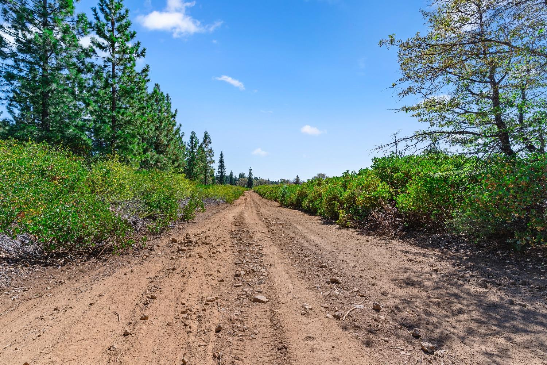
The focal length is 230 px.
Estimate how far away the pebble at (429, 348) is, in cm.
206.4
